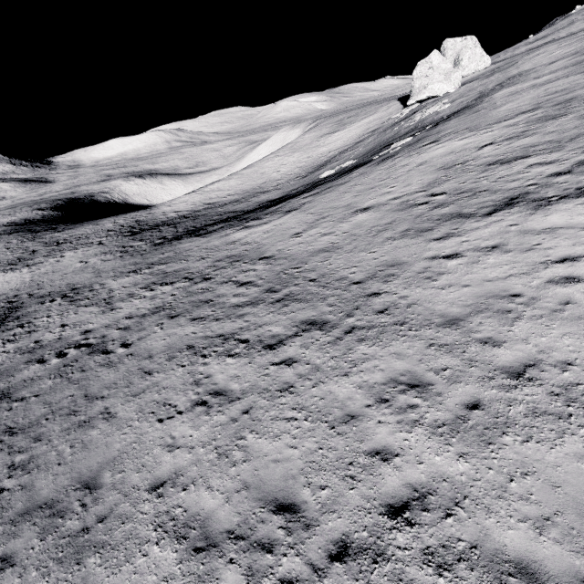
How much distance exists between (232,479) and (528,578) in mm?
5630

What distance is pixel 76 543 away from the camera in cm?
685

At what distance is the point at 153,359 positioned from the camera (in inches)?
483

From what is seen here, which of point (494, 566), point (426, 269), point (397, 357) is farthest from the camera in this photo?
point (426, 269)

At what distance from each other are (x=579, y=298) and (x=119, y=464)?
13.5m

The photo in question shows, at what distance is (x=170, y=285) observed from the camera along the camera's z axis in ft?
62.9

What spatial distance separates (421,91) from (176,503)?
54532 millimetres

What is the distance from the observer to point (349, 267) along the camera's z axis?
13.1 m

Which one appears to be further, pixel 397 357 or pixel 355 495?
pixel 397 357

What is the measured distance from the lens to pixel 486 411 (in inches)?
252

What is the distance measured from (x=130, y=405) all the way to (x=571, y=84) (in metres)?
33.6

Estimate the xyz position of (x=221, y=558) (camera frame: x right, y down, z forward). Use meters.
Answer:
(-1.39, 5.26, 5.76)

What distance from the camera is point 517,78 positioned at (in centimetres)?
3105

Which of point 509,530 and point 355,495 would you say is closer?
point 509,530

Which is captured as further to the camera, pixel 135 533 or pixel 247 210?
pixel 247 210

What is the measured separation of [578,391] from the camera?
6.09 meters

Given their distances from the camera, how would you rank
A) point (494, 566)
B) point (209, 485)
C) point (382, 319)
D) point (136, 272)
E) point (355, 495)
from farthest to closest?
point (136, 272)
point (382, 319)
point (209, 485)
point (355, 495)
point (494, 566)

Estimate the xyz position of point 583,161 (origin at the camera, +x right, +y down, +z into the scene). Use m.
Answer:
(12.58, -5.65, 12.60)

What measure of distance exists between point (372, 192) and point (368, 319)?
12.3 meters

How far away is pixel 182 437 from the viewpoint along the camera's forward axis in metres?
8.48

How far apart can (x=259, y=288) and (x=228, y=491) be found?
915 centimetres

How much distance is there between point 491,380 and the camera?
22.6 feet

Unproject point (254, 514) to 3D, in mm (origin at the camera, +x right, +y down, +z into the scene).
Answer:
(-809, 4744, 6234)
